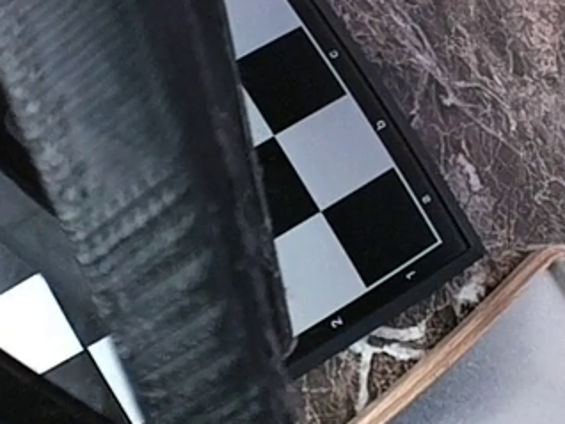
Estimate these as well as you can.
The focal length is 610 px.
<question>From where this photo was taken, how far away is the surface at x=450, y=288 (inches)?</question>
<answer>roughly 9.1 in</answer>
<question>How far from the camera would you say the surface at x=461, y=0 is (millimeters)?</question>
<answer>roughly 249 mm</answer>
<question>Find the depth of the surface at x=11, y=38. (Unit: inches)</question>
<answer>roughly 1.2 in</answer>
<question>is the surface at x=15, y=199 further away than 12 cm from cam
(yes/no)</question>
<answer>no</answer>
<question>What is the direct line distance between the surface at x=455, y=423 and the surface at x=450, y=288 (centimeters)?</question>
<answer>roughly 5.4 cm</answer>
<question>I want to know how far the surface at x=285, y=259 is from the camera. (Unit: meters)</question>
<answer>roughly 0.211 m</answer>
